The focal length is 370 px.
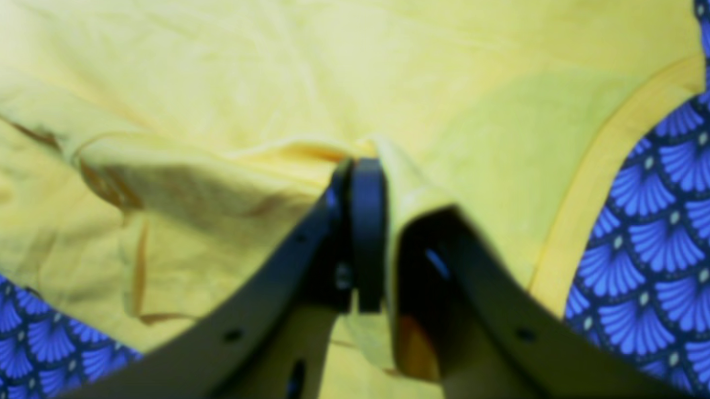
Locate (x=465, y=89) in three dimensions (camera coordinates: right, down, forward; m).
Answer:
(0.056, -0.056, 0.184)

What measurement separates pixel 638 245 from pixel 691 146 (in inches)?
2.13

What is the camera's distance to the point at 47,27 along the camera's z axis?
0.24 metres

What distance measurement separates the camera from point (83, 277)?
207mm

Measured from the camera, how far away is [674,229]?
15.8cm

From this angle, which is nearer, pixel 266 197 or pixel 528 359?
pixel 528 359

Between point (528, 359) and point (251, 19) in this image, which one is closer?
point (528, 359)

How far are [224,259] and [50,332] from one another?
0.11 meters

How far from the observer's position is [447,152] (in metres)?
0.18

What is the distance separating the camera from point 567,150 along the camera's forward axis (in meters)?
0.17

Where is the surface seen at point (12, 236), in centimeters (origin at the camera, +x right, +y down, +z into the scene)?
(-19.1, 2.1, 21.9)

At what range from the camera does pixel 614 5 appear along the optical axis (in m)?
0.17

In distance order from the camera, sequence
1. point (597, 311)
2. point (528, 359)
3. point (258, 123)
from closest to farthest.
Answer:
point (528, 359), point (597, 311), point (258, 123)

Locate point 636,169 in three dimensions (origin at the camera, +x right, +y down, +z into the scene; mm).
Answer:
(133, -14, 164)

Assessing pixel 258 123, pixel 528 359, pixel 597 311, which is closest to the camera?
pixel 528 359

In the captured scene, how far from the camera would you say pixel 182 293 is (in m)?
0.18

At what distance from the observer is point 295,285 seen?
70mm

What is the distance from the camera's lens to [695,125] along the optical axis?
162 mm

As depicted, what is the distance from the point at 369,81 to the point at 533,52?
3.31 inches

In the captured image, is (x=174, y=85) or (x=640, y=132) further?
(x=174, y=85)

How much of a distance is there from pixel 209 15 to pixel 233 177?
0.362 ft

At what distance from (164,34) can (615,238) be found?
0.26 meters

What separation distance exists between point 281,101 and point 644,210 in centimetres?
18.8
